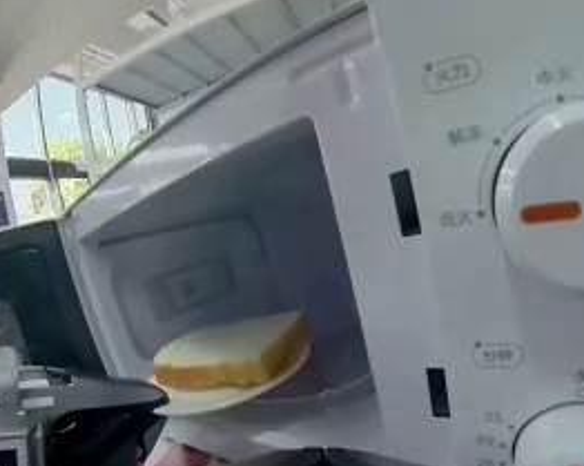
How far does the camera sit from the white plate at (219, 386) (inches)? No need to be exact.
roughly 10 in

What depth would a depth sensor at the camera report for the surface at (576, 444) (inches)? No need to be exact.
roughly 2 in

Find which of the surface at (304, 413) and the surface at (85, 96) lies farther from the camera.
the surface at (85, 96)

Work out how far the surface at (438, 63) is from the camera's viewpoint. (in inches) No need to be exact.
roughly 3 in

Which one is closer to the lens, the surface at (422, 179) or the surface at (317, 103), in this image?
the surface at (422, 179)

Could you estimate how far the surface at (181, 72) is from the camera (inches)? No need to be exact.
roughly 65 in

